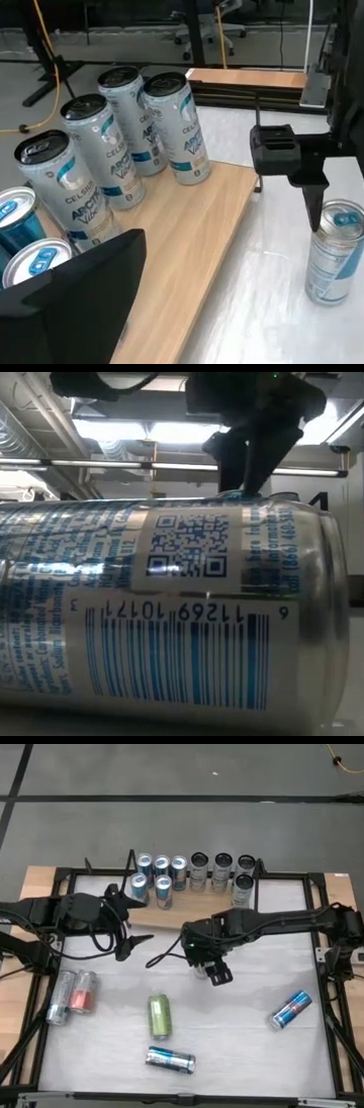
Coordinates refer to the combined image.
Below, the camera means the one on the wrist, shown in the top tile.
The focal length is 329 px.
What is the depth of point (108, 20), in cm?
348.5
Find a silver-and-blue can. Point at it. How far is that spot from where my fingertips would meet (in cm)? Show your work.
Where the fingertips would meet: pixel (262, 242), depth: about 11.0 cm
Silver-and-blue can: pixel (336, 252), depth: about 30.5 cm
Forward = object depth - fingertip depth = 30.5 - 11.0 = 19.5 cm
Right of the fingertips: about 8.8 cm
Down from the fingertips: about 4.3 cm
Distance = sqrt(forward^2 + right^2 + down^2) = sqrt(19.5^2 + 8.8^2 + 4.3^2) = 21.8 cm
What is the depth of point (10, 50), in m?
3.388
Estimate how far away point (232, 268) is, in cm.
43.3
